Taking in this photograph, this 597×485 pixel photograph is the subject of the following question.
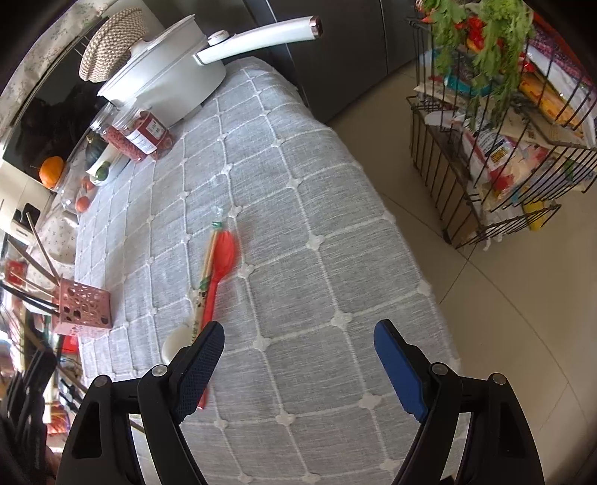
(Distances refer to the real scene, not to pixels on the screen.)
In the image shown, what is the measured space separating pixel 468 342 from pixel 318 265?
1.484 feet

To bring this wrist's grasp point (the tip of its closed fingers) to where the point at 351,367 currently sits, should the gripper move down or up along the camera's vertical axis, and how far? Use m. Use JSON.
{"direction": "down", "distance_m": 0.044}

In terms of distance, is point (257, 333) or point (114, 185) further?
point (114, 185)

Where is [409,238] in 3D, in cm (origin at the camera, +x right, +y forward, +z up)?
(24.8, 48.1, 5.5)

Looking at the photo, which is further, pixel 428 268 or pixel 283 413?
pixel 428 268

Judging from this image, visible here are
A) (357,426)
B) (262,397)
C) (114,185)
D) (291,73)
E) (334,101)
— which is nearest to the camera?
(357,426)

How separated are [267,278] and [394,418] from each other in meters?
0.16

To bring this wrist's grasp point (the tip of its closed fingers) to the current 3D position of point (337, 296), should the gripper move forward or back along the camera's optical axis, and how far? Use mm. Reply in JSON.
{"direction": "forward", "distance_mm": 51}

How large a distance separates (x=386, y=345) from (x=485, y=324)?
19.68 inches

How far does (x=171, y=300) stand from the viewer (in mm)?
234

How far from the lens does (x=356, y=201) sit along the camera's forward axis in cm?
20.0

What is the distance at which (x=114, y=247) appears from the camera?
30.1cm

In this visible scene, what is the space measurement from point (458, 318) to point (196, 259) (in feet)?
1.69

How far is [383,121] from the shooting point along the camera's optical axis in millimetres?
568

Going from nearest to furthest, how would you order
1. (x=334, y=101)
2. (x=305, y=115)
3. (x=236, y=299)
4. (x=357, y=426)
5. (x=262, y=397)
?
(x=357, y=426), (x=262, y=397), (x=236, y=299), (x=305, y=115), (x=334, y=101)

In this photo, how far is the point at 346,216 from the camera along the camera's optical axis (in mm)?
197

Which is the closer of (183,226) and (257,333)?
(257,333)

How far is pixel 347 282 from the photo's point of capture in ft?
0.59

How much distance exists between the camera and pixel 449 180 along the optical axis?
31.7 centimetres

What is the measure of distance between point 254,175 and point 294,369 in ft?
0.67

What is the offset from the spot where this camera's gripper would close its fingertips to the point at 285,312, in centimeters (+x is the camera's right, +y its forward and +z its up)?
(-1.3, 6.1, -0.6)

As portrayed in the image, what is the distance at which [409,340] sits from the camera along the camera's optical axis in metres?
0.15

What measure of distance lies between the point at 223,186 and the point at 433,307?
0.827 feet

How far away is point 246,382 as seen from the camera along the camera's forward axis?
0.18 meters

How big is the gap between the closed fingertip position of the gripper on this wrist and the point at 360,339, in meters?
0.06

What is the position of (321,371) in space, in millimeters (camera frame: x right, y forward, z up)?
(16, 167, -86)

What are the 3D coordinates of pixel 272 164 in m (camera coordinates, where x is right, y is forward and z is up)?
(-0.031, 0.240, 0.110)
